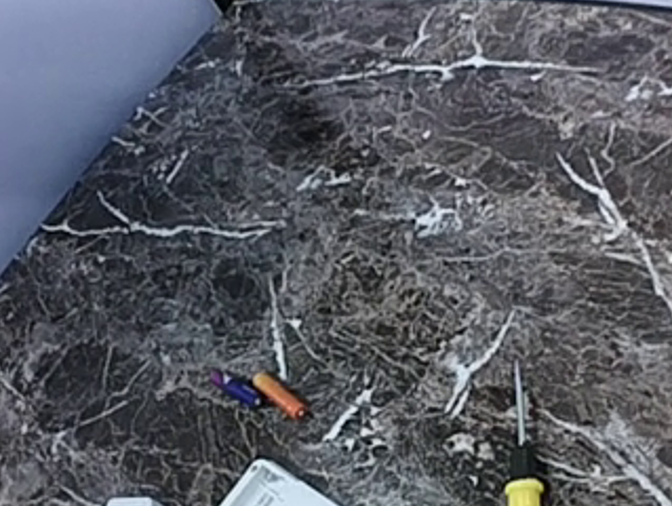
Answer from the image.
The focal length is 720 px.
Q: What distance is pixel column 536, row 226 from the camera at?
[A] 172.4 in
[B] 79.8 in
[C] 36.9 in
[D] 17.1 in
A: [D]
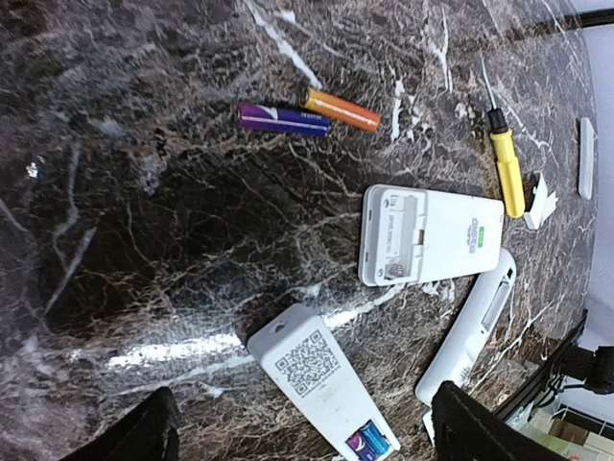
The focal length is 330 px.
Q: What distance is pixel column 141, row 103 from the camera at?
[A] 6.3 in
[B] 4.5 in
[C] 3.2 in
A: [B]
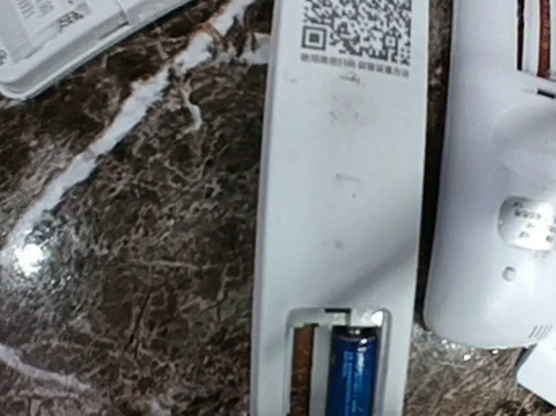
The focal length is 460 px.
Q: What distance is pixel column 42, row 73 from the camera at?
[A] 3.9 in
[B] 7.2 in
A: [A]
